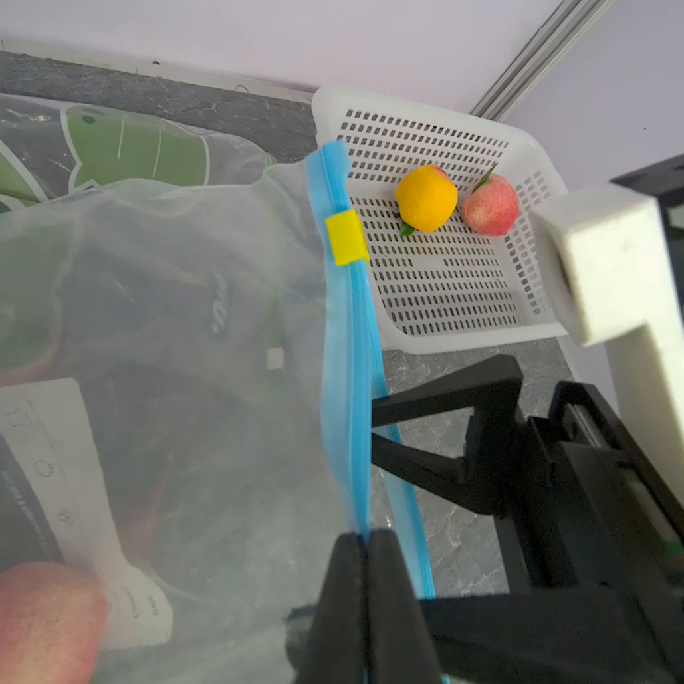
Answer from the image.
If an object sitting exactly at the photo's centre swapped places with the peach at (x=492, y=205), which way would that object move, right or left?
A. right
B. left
A
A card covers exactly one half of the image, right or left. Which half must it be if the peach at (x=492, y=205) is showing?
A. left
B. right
A
